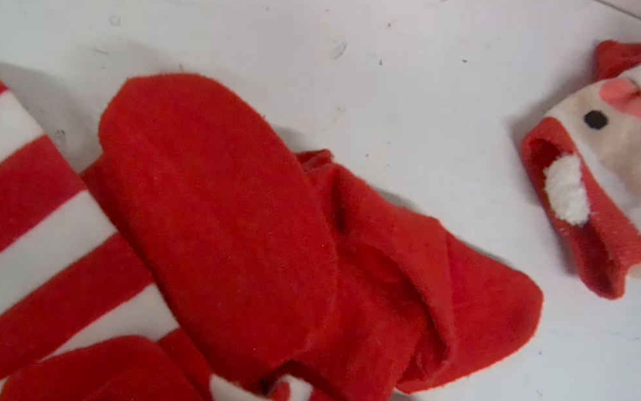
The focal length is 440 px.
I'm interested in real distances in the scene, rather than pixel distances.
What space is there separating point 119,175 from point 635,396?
0.694ft

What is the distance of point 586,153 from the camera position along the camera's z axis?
0.198m

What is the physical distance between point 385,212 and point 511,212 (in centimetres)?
8.3

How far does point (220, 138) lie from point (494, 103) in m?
0.132

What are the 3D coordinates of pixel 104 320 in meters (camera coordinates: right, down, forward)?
(-0.056, 0.029, 0.102)

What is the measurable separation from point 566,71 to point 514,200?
6.5 centimetres

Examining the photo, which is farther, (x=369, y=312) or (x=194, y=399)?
(x=369, y=312)

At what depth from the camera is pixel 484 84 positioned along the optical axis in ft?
0.675

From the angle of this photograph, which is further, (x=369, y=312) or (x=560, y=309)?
(x=560, y=309)

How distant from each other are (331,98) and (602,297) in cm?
13.4

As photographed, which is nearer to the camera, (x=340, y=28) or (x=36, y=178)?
(x=36, y=178)

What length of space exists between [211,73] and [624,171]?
0.518 ft

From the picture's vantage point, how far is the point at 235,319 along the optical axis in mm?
109

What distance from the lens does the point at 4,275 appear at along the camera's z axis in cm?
10.0

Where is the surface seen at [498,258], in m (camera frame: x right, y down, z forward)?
(0.066, 0.022, 0.188)

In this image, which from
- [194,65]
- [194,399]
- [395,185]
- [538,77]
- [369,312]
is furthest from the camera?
[538,77]

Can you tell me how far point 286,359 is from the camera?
0.112 meters

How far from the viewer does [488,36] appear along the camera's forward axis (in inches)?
8.36

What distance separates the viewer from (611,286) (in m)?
0.187

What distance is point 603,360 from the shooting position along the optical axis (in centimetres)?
19.6

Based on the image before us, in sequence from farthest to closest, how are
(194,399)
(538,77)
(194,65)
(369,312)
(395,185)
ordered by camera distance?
(538,77) > (395,185) > (194,65) > (369,312) > (194,399)

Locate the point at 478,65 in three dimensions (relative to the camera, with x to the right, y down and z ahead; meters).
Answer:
(0.062, -0.051, 0.207)

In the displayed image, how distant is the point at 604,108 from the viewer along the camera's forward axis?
20.3 cm
